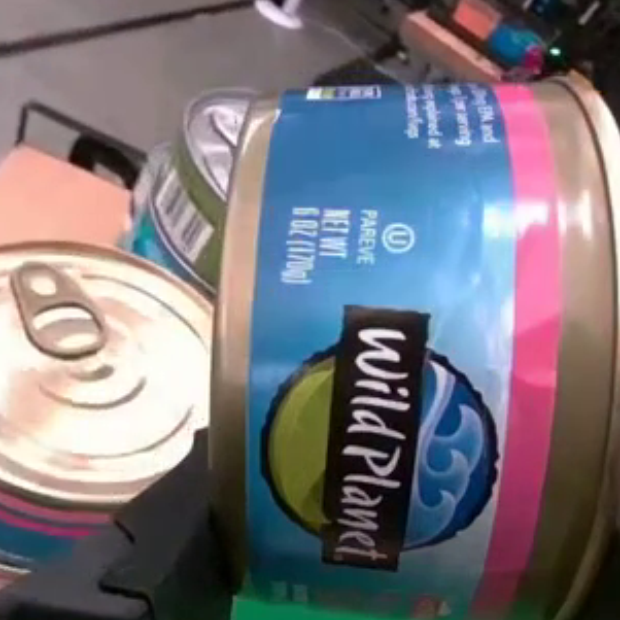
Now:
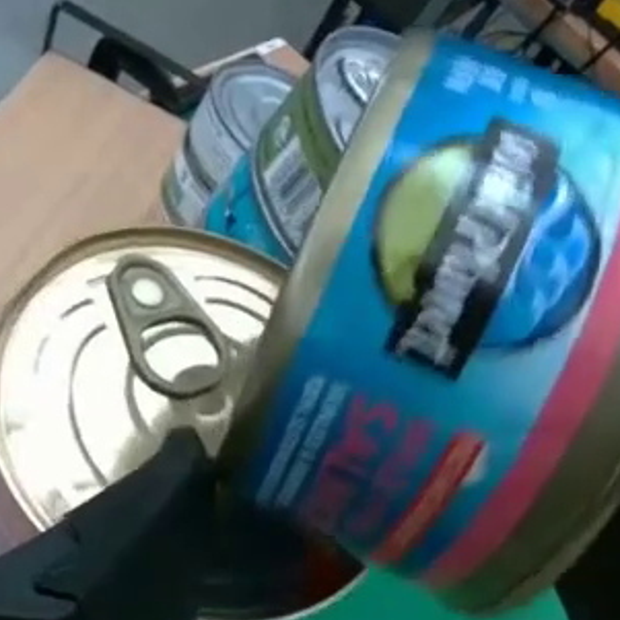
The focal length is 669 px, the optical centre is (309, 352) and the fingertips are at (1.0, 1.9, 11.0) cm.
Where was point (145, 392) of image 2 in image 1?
[35, 354]
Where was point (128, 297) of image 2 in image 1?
[26, 288]
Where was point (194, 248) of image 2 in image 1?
[84, 255]
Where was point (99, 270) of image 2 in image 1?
[3, 271]
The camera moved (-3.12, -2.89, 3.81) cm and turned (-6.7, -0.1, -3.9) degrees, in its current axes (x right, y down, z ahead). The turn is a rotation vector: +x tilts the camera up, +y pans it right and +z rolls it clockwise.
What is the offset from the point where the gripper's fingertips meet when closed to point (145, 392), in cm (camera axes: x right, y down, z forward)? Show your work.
In image 1: (35, 354)
Lens distortion: small
With the camera's turn undone = (35, 354) rotated by (6.7, 0.1, 3.9) degrees = (37, 257)
Parallax in y = 257 - 392 = -135 px
Pixels from centre = 257 - 352 = -95 px
Depth = (focal length * move down - pixels from centre * move ahead) / parallax = (669 * (-2.89) - (-95) * 3.81) / (-135) = (-1933.41 - (-361.95)) / (-135) = -1571.46 / (-135) = 11.6 cm
Right of the camera = (x - centre x) * depth / focal length = (145 - 309) * 11.6 / 669 = -2.8 cm
Down from the camera = (y - centre y) * depth / focal length = (392 - 352) * 11.6 / 669 = 0.7 cm
Offset = (right, down, depth) - fingertips = (-2.8, 0.7, 11.6) - (1.0, 1.9, 11.0) = (-3.8, -1.2, 0.6) cm
Between the fingers? maybe
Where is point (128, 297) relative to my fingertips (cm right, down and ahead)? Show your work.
In image 1: (26, 288)
Lens distortion: small
With the camera's turn undone = (26, 288) rotated by (6.7, 0.1, 3.9) degrees = (30, 188)
Parallax in y = 188 - 297 = -109 px
Pixels from centre = 188 - 352 = -164 px
Depth = (focal length * move down - pixels from centre * move ahead) / parallax = (669 * (-2.89) - (-164) * 3.81) / (-109) = (-1933.41 - (-624.84)) / (-109) = -1308.57 / (-109) = 12.0 cm
Right of the camera = (x - centre x) * depth / focal length = (128 - 309) * 12.0 / 669 = -3.2 cm
Down from the camera = (y - centre y) * depth / focal length = (297 - 352) * 12.0 / 669 = -1.0 cm
Offset = (right, down, depth) - fingertips = (-3.2, -1.0, 12.0) - (1.0, 1.9, 11.0) = (-4.2, -2.9, 1.0) cm
Between the fingers? no
